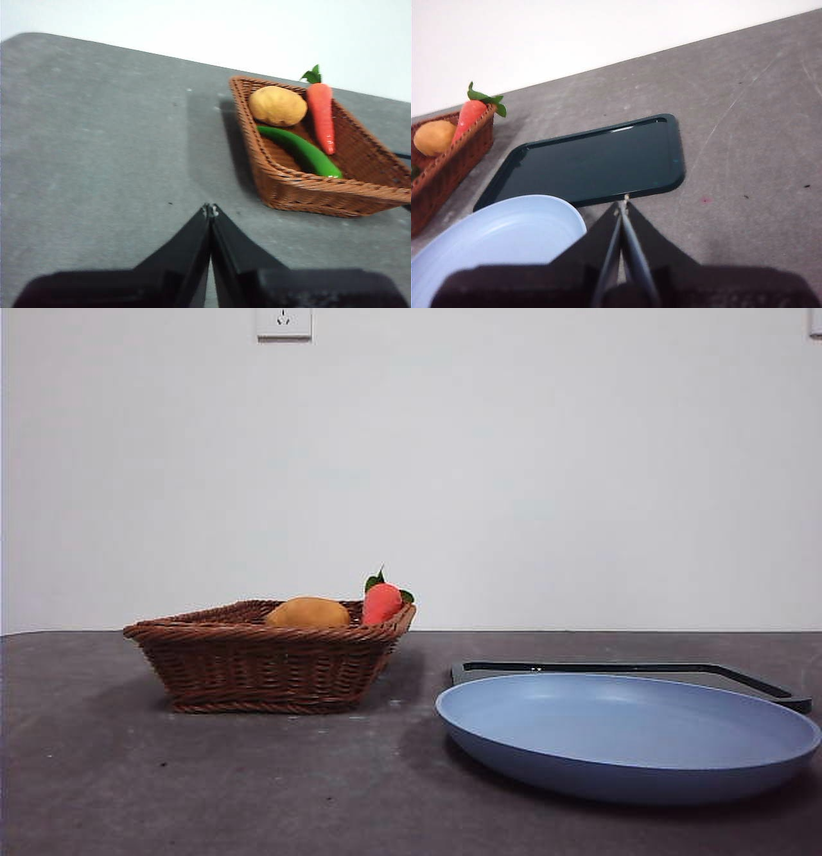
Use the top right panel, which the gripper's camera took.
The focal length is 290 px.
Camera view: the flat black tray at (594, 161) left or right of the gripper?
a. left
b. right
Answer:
a
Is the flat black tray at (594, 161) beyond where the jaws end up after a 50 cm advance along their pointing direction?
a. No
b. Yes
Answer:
a
